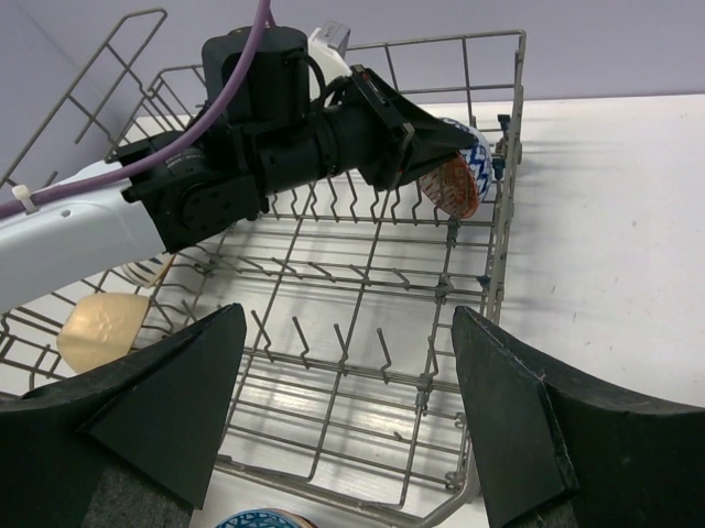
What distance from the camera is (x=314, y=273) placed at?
0.533 metres

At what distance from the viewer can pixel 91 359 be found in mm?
453

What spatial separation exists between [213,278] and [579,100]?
0.545m

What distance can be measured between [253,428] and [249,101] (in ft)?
1.091

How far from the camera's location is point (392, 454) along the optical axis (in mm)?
407

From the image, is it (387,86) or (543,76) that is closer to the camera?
(387,86)

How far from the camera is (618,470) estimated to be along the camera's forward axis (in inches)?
2.16

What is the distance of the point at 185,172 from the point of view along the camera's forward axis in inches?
11.51

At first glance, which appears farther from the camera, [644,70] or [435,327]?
[644,70]

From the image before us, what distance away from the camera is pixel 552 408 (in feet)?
0.230

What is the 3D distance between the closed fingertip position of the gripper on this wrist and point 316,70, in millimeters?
218

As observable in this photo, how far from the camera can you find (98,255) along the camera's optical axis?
288 mm

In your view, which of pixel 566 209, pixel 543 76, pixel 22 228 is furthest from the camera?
pixel 543 76

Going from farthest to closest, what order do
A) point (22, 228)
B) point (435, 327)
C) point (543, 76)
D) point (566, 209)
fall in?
point (543, 76) > point (566, 209) > point (435, 327) > point (22, 228)

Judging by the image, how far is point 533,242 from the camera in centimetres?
49.2

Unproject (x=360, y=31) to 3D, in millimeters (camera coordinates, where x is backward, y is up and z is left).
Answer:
(-583, 312, 1)

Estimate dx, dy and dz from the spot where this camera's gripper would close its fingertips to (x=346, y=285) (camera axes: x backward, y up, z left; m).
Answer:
(-0.363, -0.010, 0.013)

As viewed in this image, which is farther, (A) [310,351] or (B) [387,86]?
(A) [310,351]

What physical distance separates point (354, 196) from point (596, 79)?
351mm

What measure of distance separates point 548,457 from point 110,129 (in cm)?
101.9

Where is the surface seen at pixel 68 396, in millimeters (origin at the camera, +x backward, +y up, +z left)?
(-71, -22, 48)

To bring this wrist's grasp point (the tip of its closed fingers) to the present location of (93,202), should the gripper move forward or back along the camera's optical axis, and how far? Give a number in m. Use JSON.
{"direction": "forward", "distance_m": 0.124}

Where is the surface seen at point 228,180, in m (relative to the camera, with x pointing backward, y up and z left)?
(-0.305, 0.057, 0.094)

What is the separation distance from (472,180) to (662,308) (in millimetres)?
224

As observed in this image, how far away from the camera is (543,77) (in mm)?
573

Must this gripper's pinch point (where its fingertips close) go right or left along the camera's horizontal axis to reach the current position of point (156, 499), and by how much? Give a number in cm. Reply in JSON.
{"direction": "left", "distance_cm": 3.7}

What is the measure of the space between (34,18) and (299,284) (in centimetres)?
67.7
